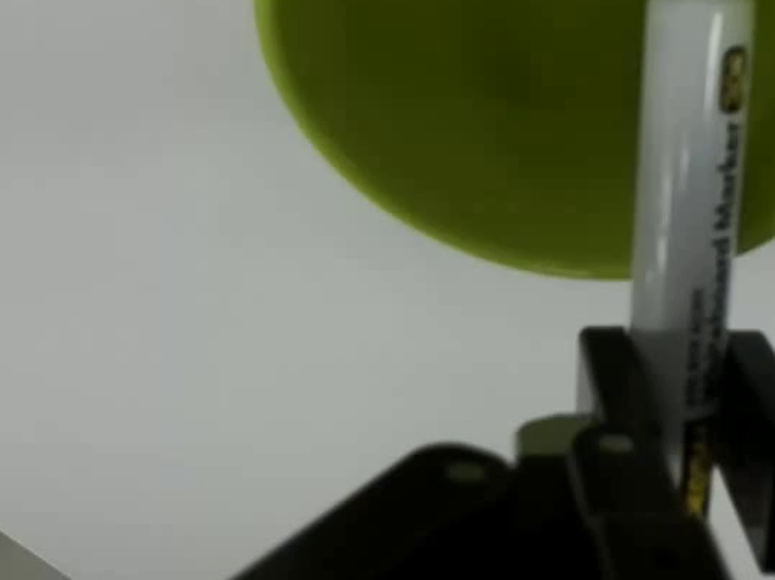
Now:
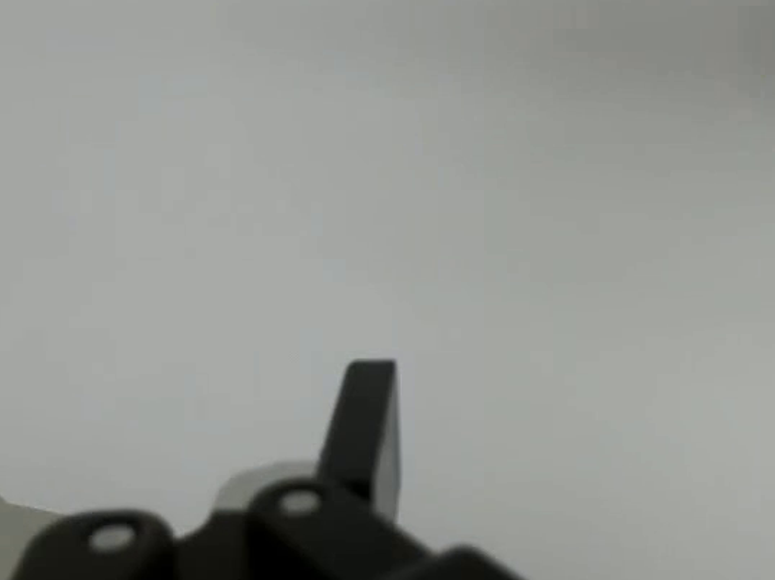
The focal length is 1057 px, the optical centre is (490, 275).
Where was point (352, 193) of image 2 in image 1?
[268, 326]
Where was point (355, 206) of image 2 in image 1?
[274, 336]
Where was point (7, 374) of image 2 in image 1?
[38, 486]
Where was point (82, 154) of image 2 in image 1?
[35, 314]
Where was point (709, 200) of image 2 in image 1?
[572, 308]
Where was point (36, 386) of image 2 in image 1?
[65, 493]
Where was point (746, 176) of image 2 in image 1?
[596, 287]
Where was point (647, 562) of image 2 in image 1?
out of view
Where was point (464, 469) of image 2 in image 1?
hidden
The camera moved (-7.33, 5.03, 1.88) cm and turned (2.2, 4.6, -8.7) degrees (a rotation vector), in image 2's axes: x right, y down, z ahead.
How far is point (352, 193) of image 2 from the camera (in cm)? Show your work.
Same point in image 1: (268, 326)
Lens distortion: small
Without the rotation = (268, 326) rotated by (-2.2, -4.6, 8.7) degrees = (169, 327)
Disparity in x = 169 - 352 = -183 px
Pixels from centre = 169 - 490 = -321 px
Depth = (focal length * move right - pixels from centre * move ahead) / disparity = (1057 * (-7.33) - (-321) * 1.88) / (-183) = (-7747.81 - (-603.48)) / (-183) = -7144.33 / (-183) = 39.0 cm
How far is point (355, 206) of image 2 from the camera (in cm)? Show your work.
Same point in image 1: (274, 336)
Lens distortion: small
Without the rotation = (274, 336) rotated by (-2.2, -4.6, 8.7) degrees = (174, 338)
Disparity in x = 174 - 355 = -181 px
Pixels from centre = 174 - 490 = -316 px
Depth = (focal length * move right - pixels from centre * move ahead) / disparity = (1057 * (-7.33) - (-316) * 1.88) / (-181) = (-7747.81 - (-594.08)) / (-181) = -7153.73 / (-181) = 39.5 cm
